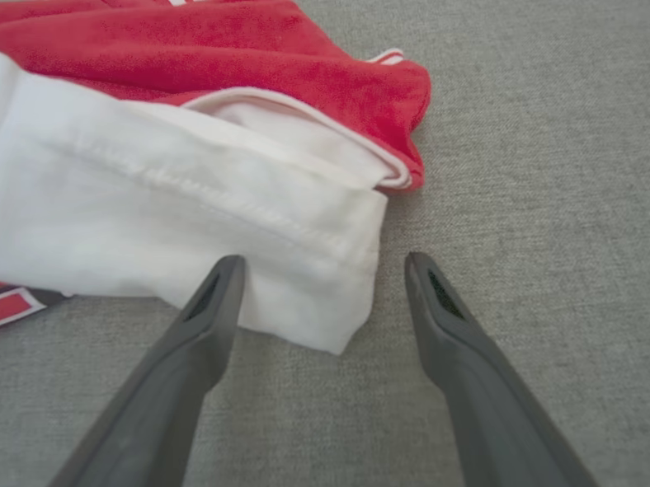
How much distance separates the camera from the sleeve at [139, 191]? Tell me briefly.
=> From the viewpoint of this photo, the sleeve at [139, 191] is 102 millimetres away.
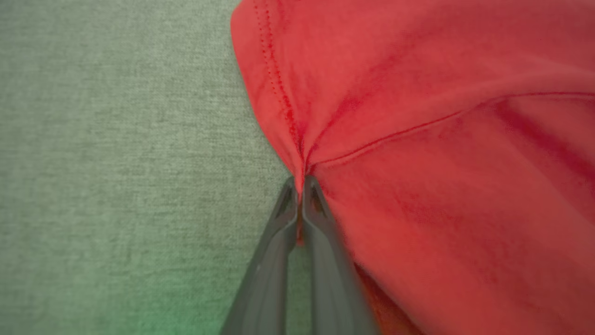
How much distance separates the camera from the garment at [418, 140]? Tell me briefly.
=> From the viewpoint of this photo, the garment at [418, 140] is 109 millimetres away.
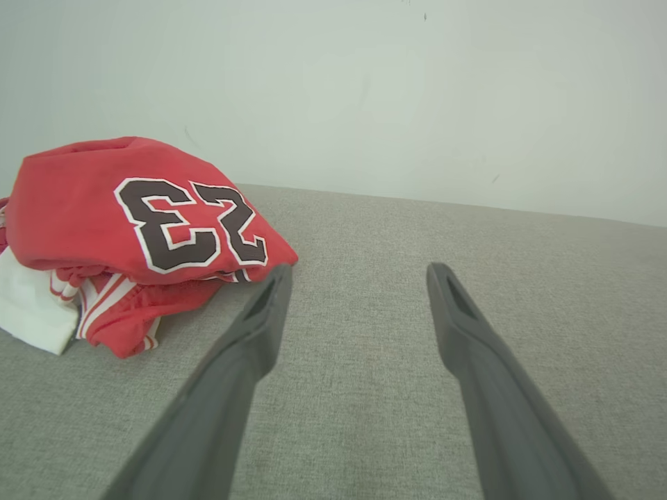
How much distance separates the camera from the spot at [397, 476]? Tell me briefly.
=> From the viewpoint of this photo, the spot at [397, 476] is 171 millimetres away.
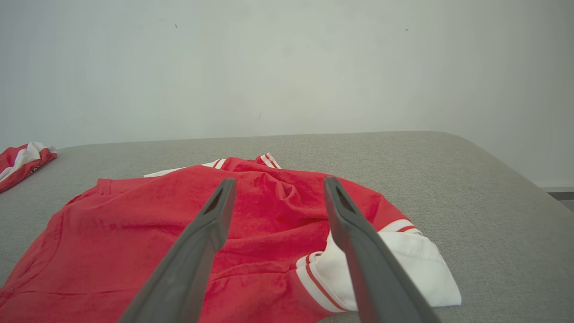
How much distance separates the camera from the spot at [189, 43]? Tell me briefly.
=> From the viewpoint of this photo, the spot at [189, 43] is 558 millimetres away.
